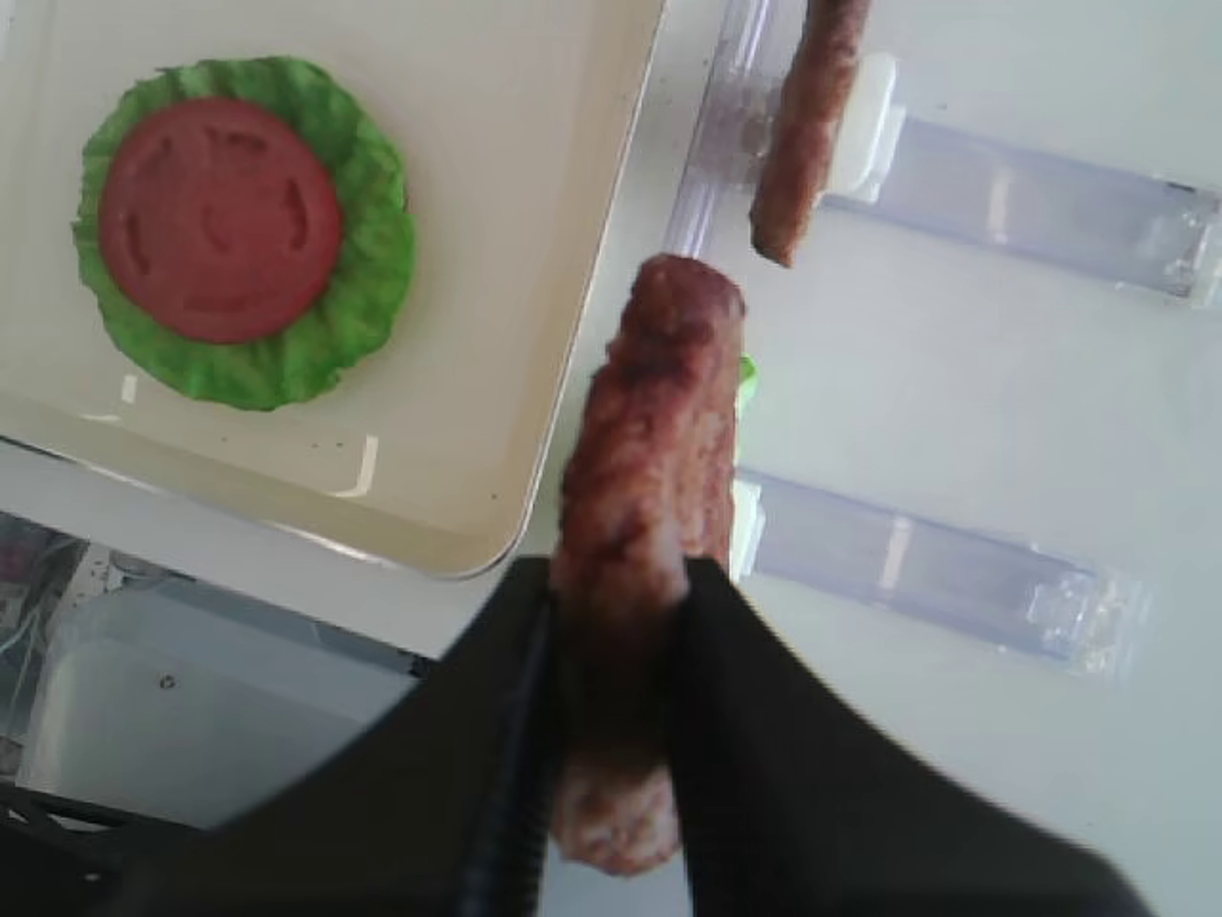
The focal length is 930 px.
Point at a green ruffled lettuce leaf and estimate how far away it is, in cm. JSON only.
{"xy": [298, 363], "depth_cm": 31.4}
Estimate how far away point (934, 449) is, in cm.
31.2
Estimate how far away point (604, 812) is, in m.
0.11
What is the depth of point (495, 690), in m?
0.09
